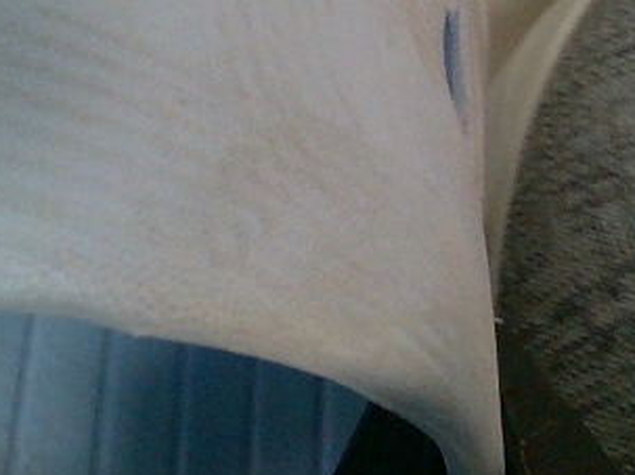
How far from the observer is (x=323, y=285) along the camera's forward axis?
67 millimetres

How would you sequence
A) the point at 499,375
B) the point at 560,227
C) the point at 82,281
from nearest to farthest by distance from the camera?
the point at 82,281 → the point at 499,375 → the point at 560,227

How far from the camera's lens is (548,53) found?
0.416ft

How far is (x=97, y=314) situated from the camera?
6.1 cm

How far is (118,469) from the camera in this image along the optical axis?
11.0cm

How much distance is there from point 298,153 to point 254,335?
1.5cm

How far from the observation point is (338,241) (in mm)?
68

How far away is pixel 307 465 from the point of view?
10.5 centimetres

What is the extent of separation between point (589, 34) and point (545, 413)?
0.223 feet

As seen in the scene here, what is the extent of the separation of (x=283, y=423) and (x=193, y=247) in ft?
0.159

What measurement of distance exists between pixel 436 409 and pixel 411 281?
1.1 centimetres

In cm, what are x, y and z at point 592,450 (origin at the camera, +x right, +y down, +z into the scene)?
(2.5, 1.9, 7.5)

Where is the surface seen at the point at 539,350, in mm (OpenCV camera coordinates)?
(28, 14, 105)

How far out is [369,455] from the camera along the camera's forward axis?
2.85 inches

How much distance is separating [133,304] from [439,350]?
0.027 m

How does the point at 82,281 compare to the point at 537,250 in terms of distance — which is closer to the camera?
the point at 82,281

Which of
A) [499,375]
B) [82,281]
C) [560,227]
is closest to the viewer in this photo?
[82,281]

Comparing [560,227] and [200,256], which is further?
[560,227]

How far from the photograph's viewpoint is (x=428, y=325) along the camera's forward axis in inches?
2.87

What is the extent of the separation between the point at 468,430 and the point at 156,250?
0.033m

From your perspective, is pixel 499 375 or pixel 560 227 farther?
pixel 560 227

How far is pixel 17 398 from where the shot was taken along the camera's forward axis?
113 millimetres

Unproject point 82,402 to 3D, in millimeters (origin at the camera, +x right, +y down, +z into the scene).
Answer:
(-30, 21, 112)
